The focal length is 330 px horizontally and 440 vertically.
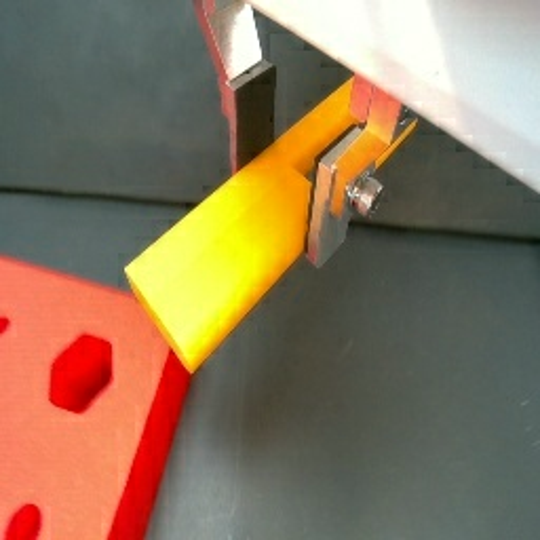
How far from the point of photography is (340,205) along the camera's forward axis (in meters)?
0.119

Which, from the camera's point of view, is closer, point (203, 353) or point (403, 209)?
point (203, 353)

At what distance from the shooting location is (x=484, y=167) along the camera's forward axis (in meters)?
0.274

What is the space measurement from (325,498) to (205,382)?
9.6 centimetres

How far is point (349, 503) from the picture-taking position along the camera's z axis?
0.646 ft

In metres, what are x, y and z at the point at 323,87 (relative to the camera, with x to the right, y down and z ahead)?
(0.050, -0.115, 0.273)

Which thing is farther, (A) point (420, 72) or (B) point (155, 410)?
(B) point (155, 410)

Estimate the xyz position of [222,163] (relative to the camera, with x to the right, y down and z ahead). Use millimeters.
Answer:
(-36, -72, 290)

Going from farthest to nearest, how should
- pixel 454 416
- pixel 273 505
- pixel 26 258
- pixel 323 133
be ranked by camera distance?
pixel 26 258 > pixel 454 416 > pixel 273 505 > pixel 323 133

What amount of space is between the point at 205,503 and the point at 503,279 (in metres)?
0.264

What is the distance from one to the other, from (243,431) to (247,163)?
0.131 meters

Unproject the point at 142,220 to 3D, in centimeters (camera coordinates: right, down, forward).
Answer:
(-11.0, -3.5, 29.8)

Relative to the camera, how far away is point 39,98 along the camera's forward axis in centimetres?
29.3

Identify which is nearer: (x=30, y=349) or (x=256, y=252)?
(x=256, y=252)

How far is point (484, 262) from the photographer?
10.96 inches

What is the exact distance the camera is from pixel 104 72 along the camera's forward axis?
28.5 centimetres

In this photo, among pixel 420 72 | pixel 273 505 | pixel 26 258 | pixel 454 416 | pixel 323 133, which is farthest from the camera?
pixel 26 258

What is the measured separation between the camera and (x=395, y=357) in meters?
0.240

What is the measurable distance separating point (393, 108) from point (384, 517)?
176mm

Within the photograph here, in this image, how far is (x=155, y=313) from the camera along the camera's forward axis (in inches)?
4.77

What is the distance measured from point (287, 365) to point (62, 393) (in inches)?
5.57

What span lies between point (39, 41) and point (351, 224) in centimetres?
29.9

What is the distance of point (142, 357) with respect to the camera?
185 millimetres
